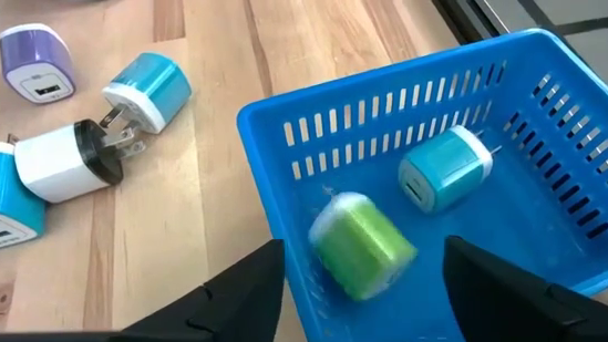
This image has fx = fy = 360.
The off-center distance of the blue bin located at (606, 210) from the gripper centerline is 11 cm right.
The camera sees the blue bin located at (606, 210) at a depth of 16 cm.
